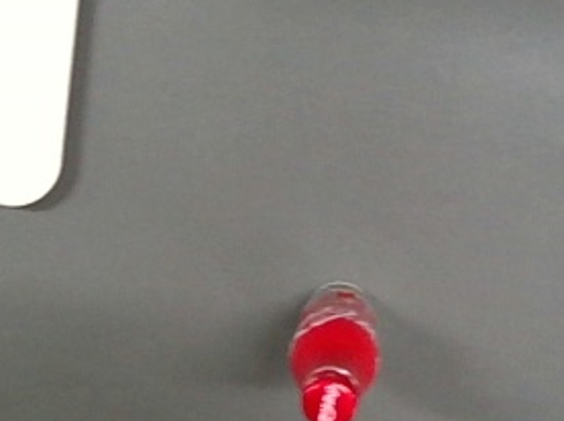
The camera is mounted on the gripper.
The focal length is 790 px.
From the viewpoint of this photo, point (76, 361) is 58.5 cm away.
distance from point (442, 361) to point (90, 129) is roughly 30.0 cm
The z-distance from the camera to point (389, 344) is 56.2 cm.
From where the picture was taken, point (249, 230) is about 56.3 cm away.
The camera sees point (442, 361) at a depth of 56.0 cm.
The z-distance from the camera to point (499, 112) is 53.9 cm.
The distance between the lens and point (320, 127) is 55.2 cm.
